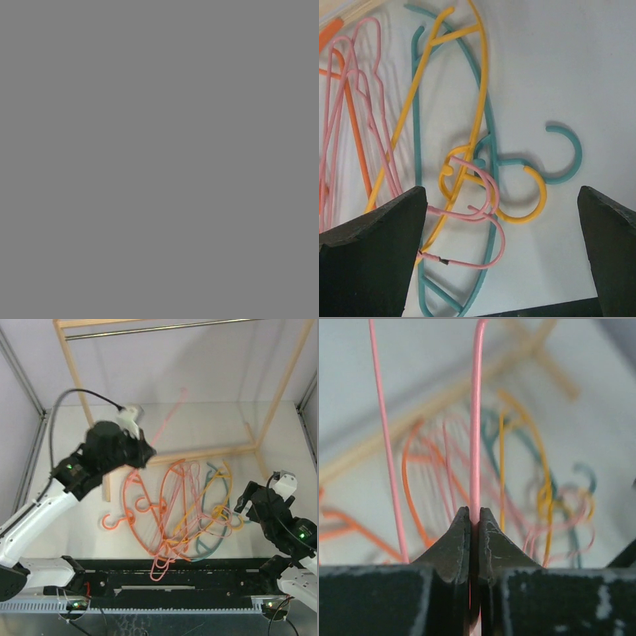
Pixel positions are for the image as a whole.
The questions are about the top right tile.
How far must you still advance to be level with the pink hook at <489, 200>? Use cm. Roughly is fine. 7
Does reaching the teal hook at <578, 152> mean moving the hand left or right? right
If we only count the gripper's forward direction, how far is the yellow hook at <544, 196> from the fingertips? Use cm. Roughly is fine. 7
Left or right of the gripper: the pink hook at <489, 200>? left
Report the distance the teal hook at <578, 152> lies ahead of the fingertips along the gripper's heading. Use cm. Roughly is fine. 10
